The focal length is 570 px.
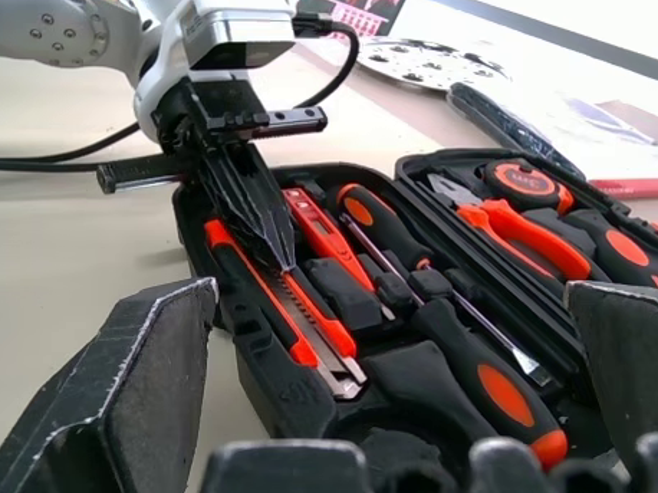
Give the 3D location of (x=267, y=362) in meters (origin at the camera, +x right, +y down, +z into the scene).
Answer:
(-0.024, 0.046, 0.225)

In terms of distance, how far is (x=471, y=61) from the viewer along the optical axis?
2.616 ft

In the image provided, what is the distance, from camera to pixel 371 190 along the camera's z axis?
0.361 metres

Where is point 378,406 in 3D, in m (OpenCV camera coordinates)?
(0.019, 0.062, 0.216)

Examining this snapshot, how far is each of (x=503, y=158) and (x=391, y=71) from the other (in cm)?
29.8

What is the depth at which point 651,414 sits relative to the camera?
0.239 feet

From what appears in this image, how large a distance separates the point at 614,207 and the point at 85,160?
35.7cm

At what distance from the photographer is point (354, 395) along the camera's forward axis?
219mm

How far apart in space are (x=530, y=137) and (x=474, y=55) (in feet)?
1.192

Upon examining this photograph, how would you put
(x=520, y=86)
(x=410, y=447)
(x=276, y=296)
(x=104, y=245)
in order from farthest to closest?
(x=520, y=86) → (x=104, y=245) → (x=276, y=296) → (x=410, y=447)

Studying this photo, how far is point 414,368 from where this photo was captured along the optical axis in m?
0.227

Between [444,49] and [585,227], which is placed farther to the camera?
[444,49]

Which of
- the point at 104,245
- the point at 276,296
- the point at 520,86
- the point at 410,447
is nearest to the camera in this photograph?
the point at 410,447

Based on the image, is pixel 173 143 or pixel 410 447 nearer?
pixel 410 447

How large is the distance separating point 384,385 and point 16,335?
169 millimetres

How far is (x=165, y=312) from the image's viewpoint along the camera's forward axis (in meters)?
0.079

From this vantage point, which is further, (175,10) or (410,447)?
(175,10)

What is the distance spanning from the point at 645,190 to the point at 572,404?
333 millimetres

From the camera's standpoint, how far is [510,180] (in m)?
0.393

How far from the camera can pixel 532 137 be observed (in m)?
0.508

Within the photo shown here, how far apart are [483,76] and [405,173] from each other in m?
0.413

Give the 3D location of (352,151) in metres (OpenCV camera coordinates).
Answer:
(0.021, -0.082, 0.498)

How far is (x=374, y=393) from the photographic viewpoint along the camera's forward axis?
223 mm
